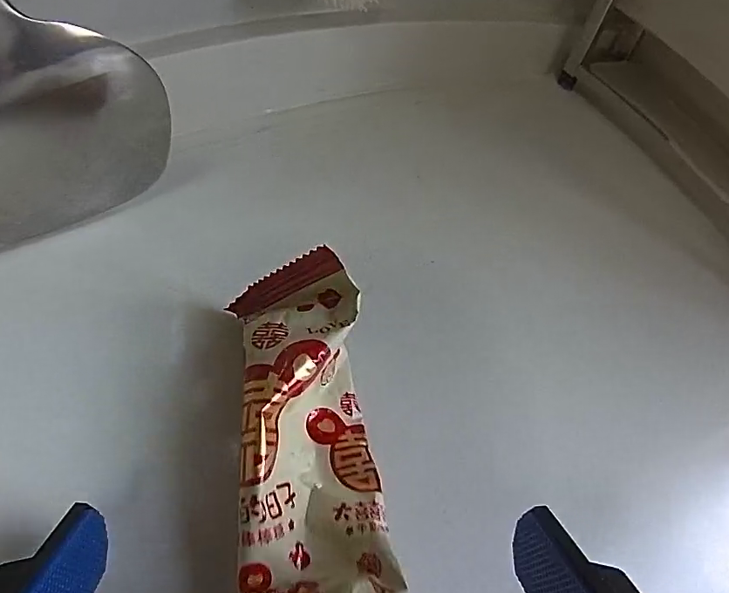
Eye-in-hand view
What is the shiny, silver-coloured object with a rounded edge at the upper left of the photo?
It is a smooth metal item with a broad, rounded end, resembling the head of a spoon or a spatula.
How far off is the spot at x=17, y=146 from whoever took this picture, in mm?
It's about 112 millimeters away.
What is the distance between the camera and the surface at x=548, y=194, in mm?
Its depth is about 247 millimeters.
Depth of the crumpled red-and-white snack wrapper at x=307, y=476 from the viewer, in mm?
It's about 131 millimeters away.
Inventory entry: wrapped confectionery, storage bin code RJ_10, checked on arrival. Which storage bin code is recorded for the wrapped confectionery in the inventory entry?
RJ_10
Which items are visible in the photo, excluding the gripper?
A red-and-cream snack packet, a shiny metal utensil, a white surface and part of a metal frame
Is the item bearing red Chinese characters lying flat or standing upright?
Lying flat
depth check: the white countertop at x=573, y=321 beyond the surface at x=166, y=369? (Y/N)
Y
